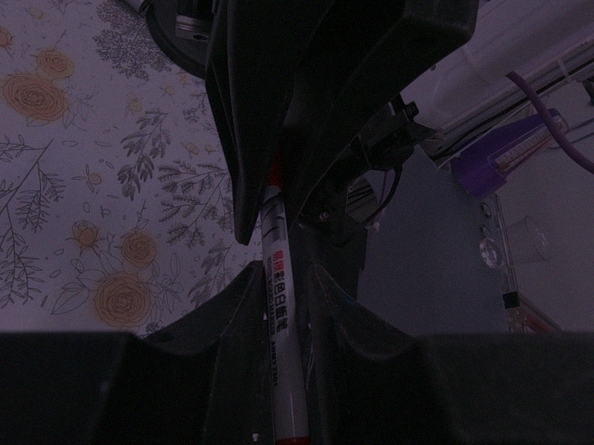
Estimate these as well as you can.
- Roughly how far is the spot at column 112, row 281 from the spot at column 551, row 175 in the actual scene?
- 254.2 cm
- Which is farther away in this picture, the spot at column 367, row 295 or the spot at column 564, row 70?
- The spot at column 564, row 70
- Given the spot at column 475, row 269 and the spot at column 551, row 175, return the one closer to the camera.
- The spot at column 475, row 269
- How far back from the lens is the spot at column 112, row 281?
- 26.1 cm
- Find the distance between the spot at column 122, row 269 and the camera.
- 26.8 cm
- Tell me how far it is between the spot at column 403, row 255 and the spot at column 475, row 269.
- 22.4 cm
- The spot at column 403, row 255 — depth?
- 52.0 cm
